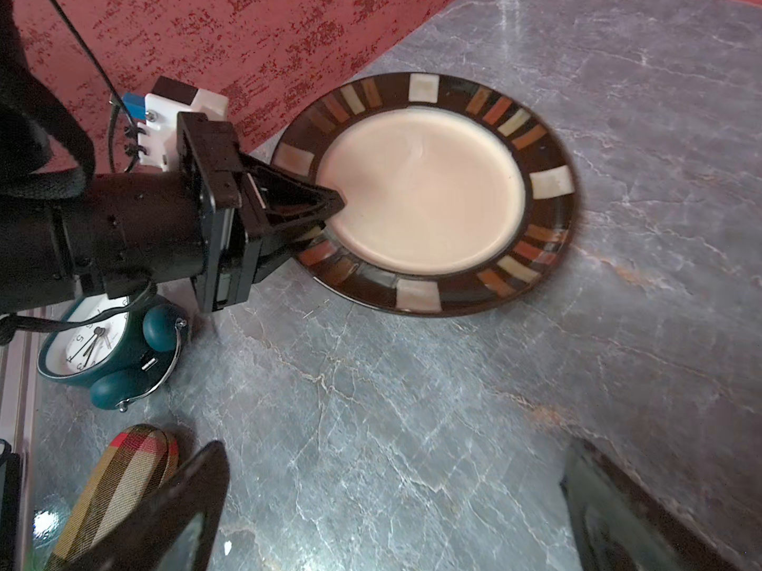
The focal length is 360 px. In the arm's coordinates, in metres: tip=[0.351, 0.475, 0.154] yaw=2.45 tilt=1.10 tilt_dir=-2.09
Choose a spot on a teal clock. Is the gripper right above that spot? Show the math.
Teal clock: pixel (92, 342)
Going straight down, the gripper lands at: (461, 493)
Gap right in the image ≈ -0.276 m
Gap up in the image ≈ 0.100 m
Image right, in the arm's axes = (cos(yaw), sin(yaw)) = (cos(2.45), sin(2.45)) = (-0.770, 0.638)
Image up, in the arm's axes = (-sin(yaw), cos(yaw)) = (-0.638, -0.770)
Move = gap right × image right + gap up × image up = -0.276 × (-0.770, 0.638) + 0.100 × (-0.638, -0.770) = (0.149, -0.253) m
New position = tip + move = (0.351, 0.475) + (0.149, -0.253) = (0.500, 0.222) m
Distance to move = √(0.149² + (-0.253)²) = 0.294 m
Lined up (within 0.02 m)? 0.294 ≥ 0.02, so no
